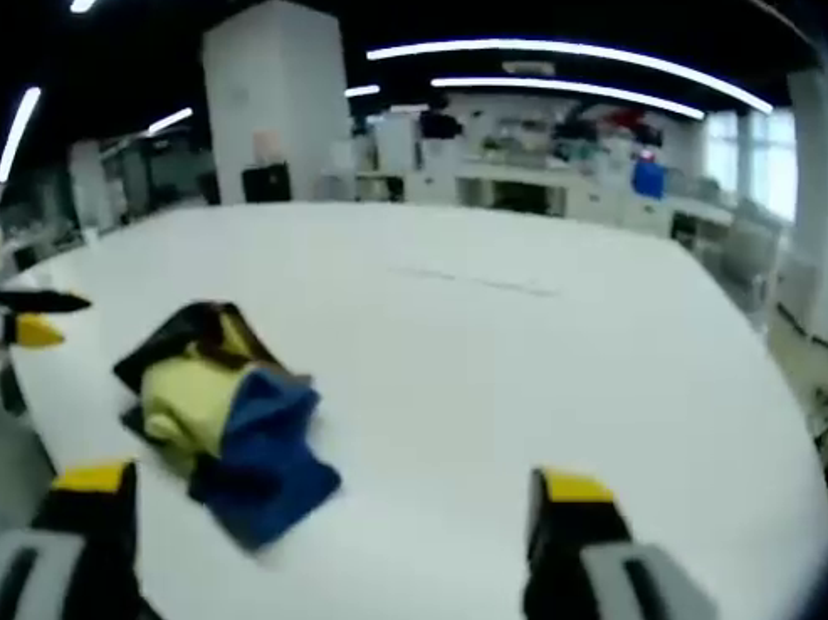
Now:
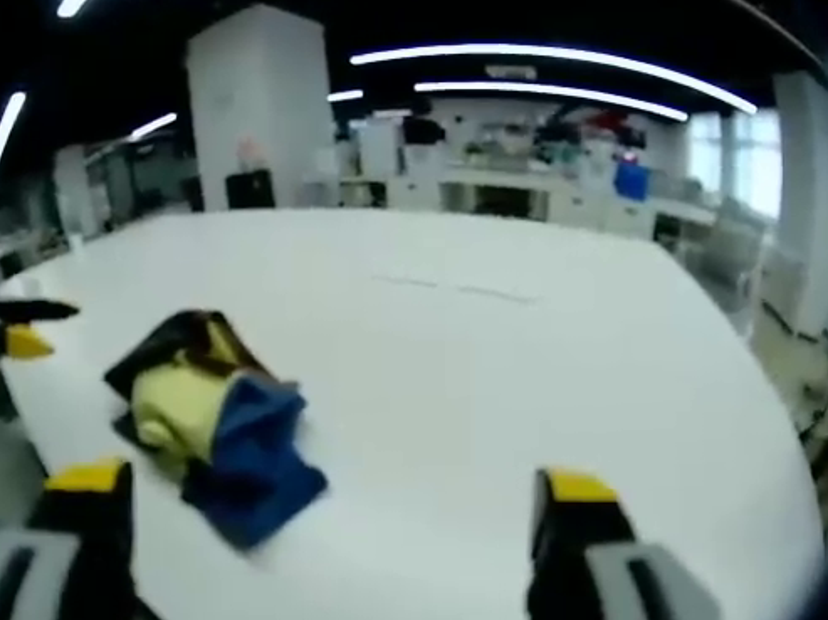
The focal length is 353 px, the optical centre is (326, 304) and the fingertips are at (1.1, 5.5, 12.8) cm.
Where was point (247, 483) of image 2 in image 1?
[256, 477]
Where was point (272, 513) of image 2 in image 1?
[282, 510]
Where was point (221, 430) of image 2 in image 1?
[231, 425]
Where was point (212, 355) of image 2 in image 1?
[224, 348]
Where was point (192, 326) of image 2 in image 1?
[204, 318]
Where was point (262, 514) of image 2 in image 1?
[271, 512]
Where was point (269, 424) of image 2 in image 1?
[281, 419]
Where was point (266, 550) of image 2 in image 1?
[274, 549]
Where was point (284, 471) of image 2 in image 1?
[294, 465]
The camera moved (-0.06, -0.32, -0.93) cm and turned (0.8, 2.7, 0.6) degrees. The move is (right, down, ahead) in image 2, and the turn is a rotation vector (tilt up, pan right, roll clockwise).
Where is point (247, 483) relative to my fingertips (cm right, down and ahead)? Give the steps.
Match in image 1: (256, 477)
Lens distortion: too large to triangulate
Depth ≈ 21.4 cm
Right of the camera ≈ -5.4 cm
Down from the camera ≈ 12.2 cm
From the fingertips = (right, down, depth) - fingertips = (-5.4, 12.2, 21.4) - (1.1, 5.5, 12.8) = (-6.5, 6.7, 8.6) cm
Between the fingers? no
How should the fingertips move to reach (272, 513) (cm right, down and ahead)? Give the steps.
Match in image 1: (282, 510)
Lens distortion: too large to triangulate
Depth ≈ 21.4 cm
Right of the camera ≈ -3.8 cm
Down from the camera ≈ 14.6 cm
From the fingertips = (right, down, depth) - fingertips = (-3.8, 14.6, 21.4) - (1.1, 5.5, 12.8) = (-4.9, 9.1, 8.6) cm
Between the fingers? no
